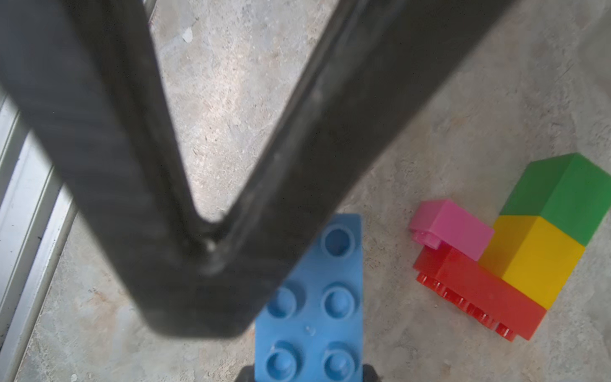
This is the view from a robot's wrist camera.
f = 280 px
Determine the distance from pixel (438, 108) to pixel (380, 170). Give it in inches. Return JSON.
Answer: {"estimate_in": 2}
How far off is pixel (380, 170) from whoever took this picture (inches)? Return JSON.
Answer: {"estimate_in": 7}
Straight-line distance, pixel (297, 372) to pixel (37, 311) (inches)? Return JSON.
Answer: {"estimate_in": 8}
